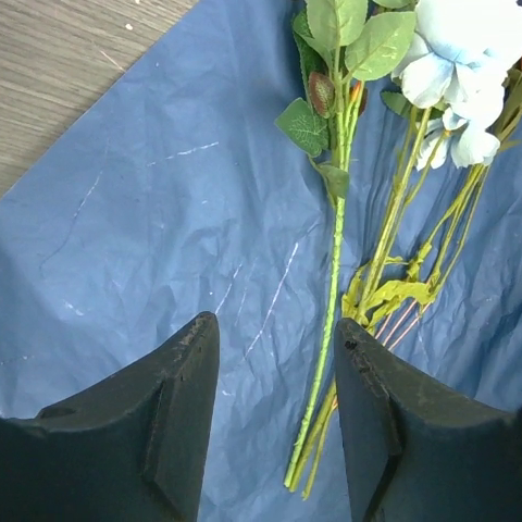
(1) Tell me: right or left, which direction moves the gripper away from the blue paper near (161, 223)?
Solution: right
(2) Which way must the blue paper near (161, 223) move to reach the bouquet near (472, 57), left or right?
Solution: right
(3) Using the blue paper near (161, 223) as the anchor, which vertical direction in the image is the bouquet near (472, 57)? Answer up or down.
Solution: up
